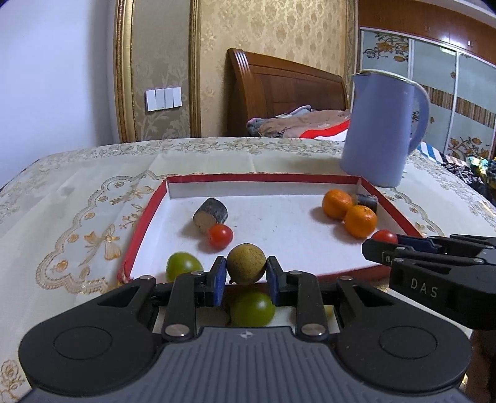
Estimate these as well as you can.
On the screen, to get to the small red tomato near [221, 235], which vertical direction does the blue kettle near [379, 142] need to take? Answer: down
Using the wooden headboard near [271, 86] as the anchor, say whether the green fruit near [181, 262] is right or left of it in the image. Answer: left
To get the wooden headboard near [271, 86] over to the small red tomato near [221, 235], would it have to move closer to the camera or farther from the camera? Answer: closer
Is the blue kettle near [379, 142] farther from the camera than the small red tomato near [221, 235]? Answer farther if so, closer if not. Answer: farther
Judging by depth from the camera, is the green fruit near [181, 262] closer or farther than the wooden headboard near [271, 86]? Answer: closer
Vertically in the frame, which direction is the green fruit near [181, 262] from the blue kettle near [379, 142]: down or up? Answer: down
Which horizontal direction does the blue kettle near [379, 142] take toward the wooden headboard near [271, 86] in this image, right or left? Answer: left
Compared to the blue kettle near [379, 142], does the small red tomato near [221, 235] lie to the left or the right in this wrist-camera image? Answer: left
